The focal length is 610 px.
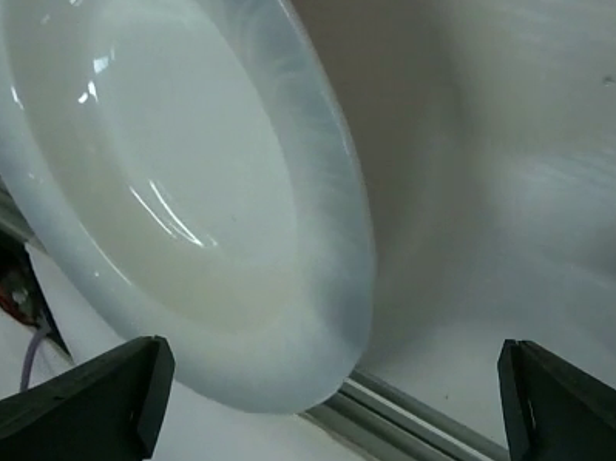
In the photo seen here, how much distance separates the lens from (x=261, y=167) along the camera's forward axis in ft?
0.718

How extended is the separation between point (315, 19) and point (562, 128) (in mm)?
77

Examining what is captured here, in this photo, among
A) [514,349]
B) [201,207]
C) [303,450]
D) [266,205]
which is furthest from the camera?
[303,450]

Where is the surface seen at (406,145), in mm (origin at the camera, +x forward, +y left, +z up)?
(177, -29, 24)

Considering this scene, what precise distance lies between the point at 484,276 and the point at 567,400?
0.079 meters

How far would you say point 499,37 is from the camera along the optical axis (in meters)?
0.144

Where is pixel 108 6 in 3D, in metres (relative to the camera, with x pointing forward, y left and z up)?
(0.232, 0.072, 0.081)

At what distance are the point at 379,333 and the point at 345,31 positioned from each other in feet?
0.358

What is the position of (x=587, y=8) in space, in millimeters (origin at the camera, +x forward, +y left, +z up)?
(128, -60, 47)

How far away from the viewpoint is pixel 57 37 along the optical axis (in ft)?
0.826

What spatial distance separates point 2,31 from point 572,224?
220 mm

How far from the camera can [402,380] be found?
0.751ft

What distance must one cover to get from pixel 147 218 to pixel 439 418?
6.08 inches

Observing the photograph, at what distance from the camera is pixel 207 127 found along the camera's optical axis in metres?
0.233

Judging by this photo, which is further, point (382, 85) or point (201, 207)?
point (201, 207)

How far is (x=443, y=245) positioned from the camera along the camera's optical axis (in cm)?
18.4

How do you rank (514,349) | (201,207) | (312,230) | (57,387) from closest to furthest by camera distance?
1. (57,387)
2. (514,349)
3. (312,230)
4. (201,207)

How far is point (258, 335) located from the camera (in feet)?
0.735

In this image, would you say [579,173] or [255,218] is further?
[255,218]

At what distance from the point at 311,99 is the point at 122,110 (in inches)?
5.67

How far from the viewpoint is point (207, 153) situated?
0.241 meters

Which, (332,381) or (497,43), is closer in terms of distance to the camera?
(497,43)

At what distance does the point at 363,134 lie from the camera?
0.610 ft
